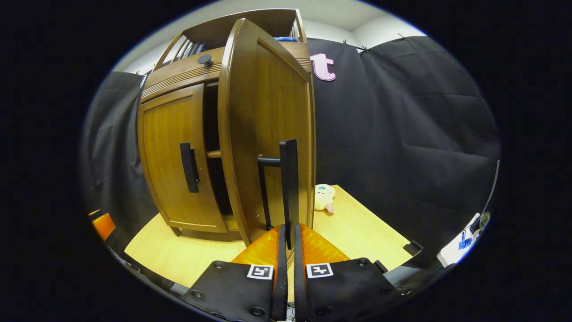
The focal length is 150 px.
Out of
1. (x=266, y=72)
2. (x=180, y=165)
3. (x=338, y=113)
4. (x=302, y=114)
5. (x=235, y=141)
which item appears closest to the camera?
(x=235, y=141)

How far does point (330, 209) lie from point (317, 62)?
109.0 cm

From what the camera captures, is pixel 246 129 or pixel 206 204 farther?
pixel 206 204

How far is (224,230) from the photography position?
36.4 centimetres

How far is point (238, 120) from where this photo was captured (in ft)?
0.351

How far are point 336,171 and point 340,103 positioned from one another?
536 mm

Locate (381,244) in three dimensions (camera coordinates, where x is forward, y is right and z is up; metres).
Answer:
(0.376, 0.356, -0.342)

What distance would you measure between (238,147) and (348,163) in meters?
0.947

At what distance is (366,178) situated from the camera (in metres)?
0.935

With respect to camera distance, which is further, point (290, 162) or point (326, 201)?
point (326, 201)

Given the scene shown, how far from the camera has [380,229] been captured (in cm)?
45.9

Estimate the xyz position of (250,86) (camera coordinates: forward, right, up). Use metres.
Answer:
(0.112, -0.034, 0.081)

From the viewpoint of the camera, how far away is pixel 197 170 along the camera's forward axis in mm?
288

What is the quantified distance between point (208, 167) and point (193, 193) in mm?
94

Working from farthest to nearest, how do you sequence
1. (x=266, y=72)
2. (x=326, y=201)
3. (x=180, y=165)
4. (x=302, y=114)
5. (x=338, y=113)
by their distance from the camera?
(x=338, y=113)
(x=326, y=201)
(x=180, y=165)
(x=302, y=114)
(x=266, y=72)

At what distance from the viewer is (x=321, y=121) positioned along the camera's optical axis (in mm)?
878

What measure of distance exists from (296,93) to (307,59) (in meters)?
0.171

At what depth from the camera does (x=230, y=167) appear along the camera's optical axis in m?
0.106

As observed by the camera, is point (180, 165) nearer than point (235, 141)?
No

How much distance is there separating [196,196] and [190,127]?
0.194 m

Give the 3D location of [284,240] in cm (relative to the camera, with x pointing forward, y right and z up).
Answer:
(10.5, -0.3, -7.2)

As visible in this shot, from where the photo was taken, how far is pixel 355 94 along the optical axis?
2.702 ft

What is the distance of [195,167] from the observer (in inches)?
10.83
